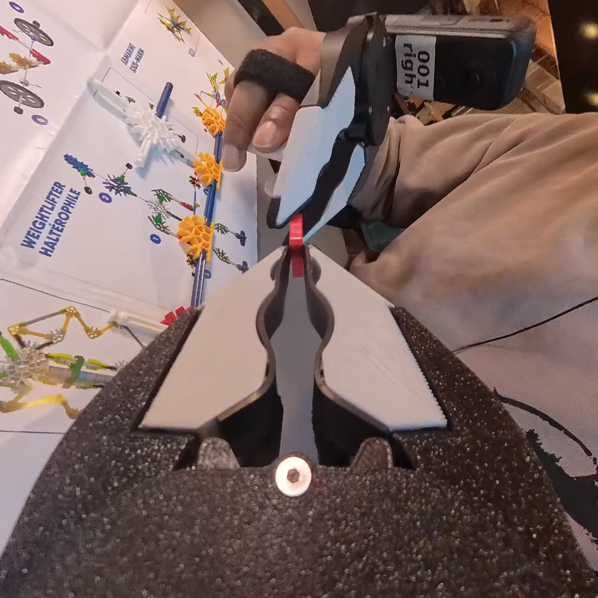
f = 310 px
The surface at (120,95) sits 21 cm from the camera.
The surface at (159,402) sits 7 cm from the camera.
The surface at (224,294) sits 10 cm from the camera.
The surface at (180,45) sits 30 cm from the camera.
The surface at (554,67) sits 429 cm from the camera.
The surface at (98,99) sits 20 cm from the camera.
